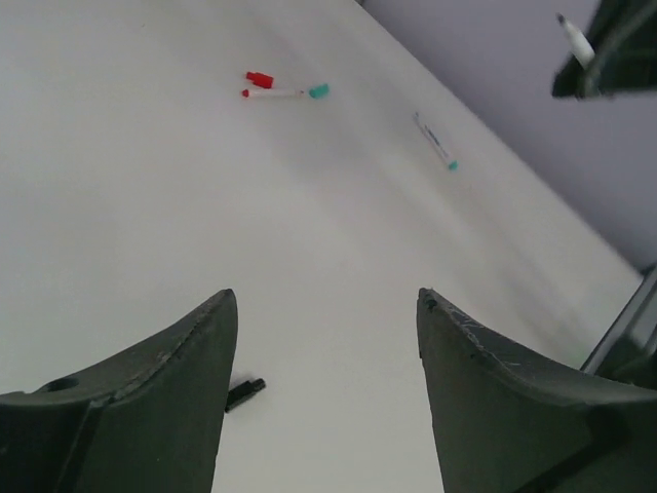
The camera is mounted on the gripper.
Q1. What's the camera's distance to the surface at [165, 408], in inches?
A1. 3.4 inches.

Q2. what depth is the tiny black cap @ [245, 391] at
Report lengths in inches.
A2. 12.7 inches or so.

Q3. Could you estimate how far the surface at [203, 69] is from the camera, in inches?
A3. Around 21.2 inches.

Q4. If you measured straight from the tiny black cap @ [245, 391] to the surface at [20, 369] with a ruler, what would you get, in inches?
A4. It comes to 5.7 inches.

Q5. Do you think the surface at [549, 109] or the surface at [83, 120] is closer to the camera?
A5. The surface at [83, 120], it seems.

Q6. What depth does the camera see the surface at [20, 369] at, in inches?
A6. Maybe 11.1 inches.

